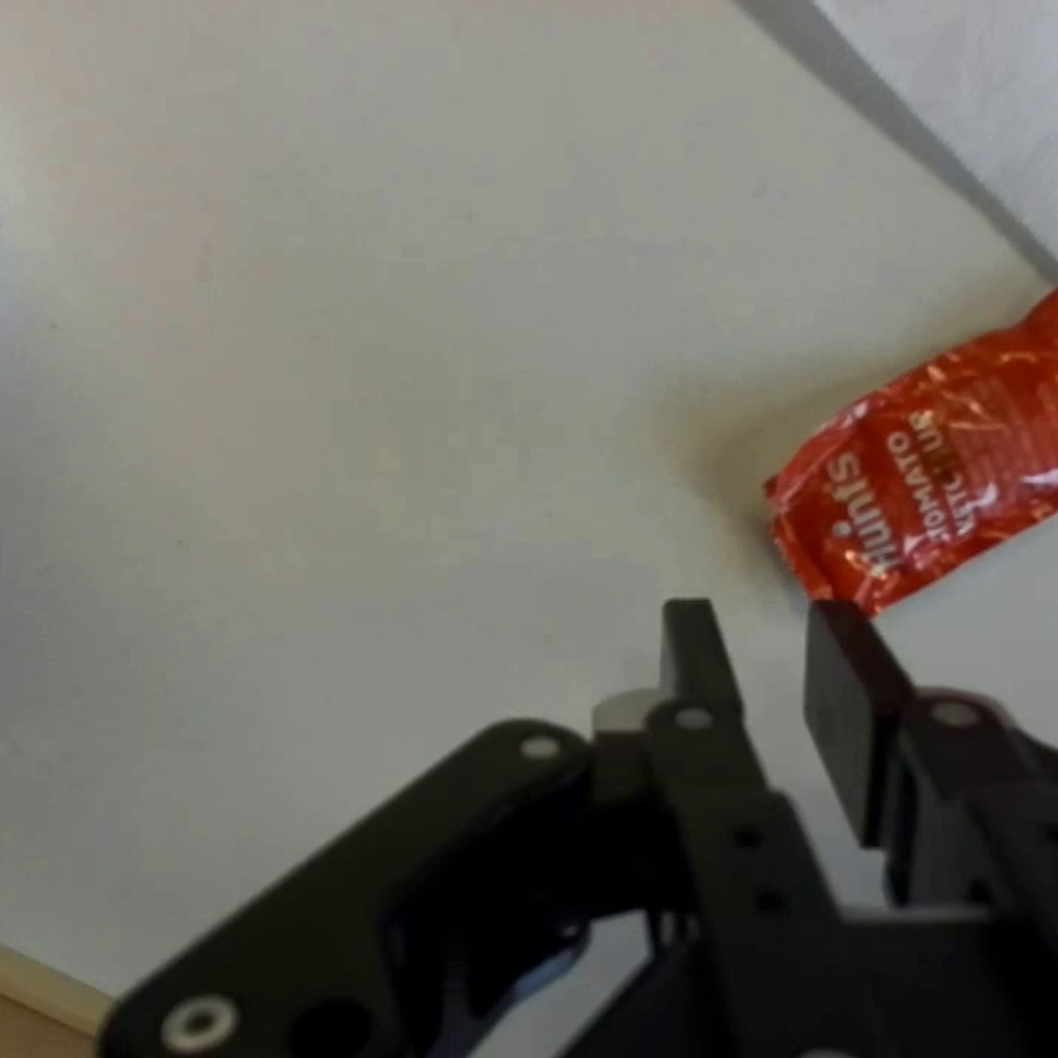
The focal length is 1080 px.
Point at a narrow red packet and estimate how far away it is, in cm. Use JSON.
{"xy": [1019, 420], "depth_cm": 18.2}
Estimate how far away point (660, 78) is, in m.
0.169
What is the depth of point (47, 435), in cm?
18.2
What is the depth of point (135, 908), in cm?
20.9
